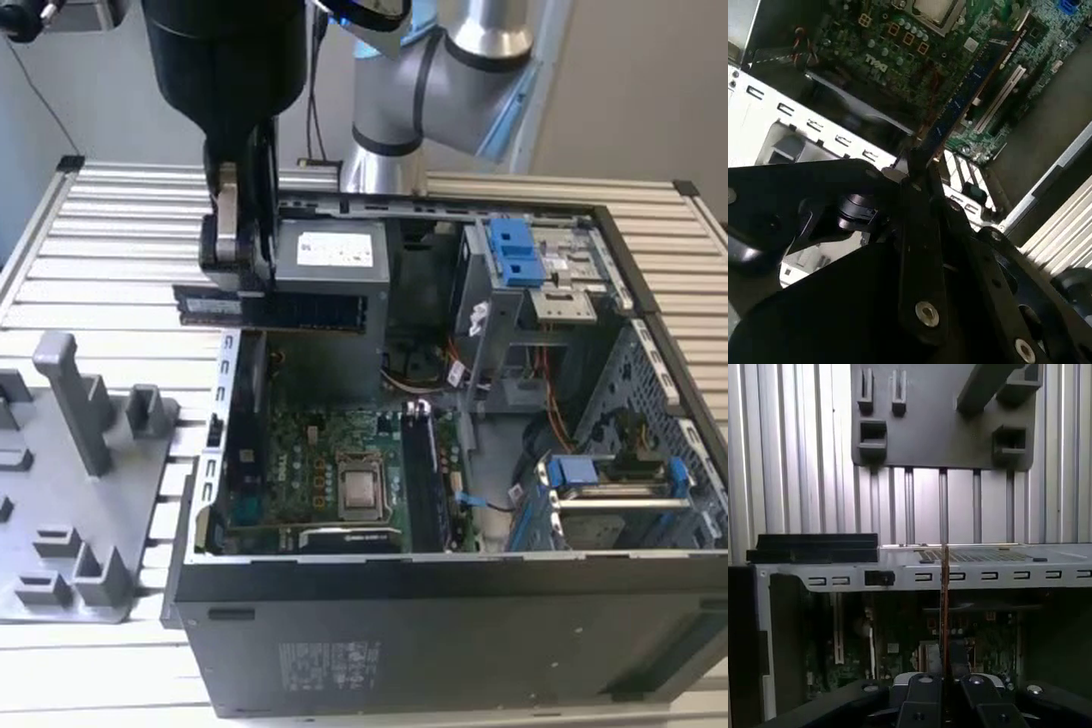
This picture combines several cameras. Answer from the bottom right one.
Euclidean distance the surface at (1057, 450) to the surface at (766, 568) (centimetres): 33.8
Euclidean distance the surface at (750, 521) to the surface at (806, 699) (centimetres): 20.9
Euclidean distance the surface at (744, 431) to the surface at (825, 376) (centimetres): 10.7
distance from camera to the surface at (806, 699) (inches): 14.9
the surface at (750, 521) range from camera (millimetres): 380
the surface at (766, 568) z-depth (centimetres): 22.3
